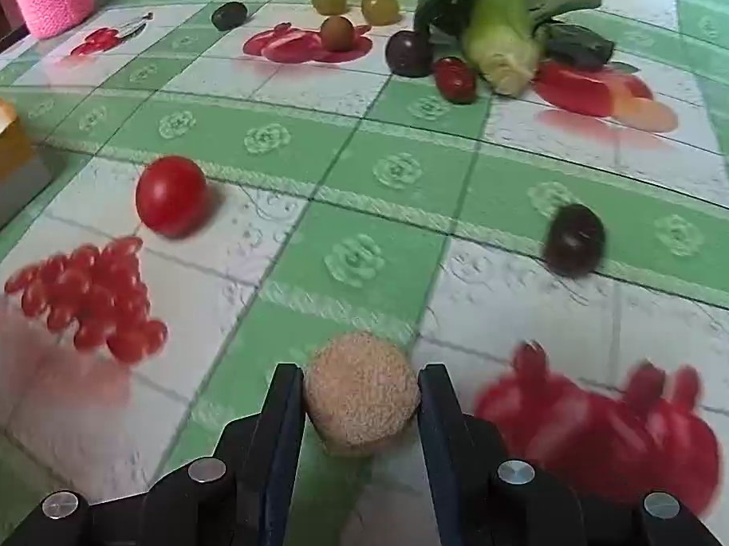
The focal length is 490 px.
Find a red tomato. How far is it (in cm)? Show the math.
Position in the image: (170, 185)
Endpoints: (168, 156), (173, 237)
Size in pixels = √((173 − 168)² + (237 − 156)²) = 81 px
True size ≈ 3.2 cm
Depth = focal length × true size / size in pixels = 490 × 3.2 / 81 = 19.4 cm
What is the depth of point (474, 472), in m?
0.08
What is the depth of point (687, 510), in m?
0.06
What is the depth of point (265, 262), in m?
0.18
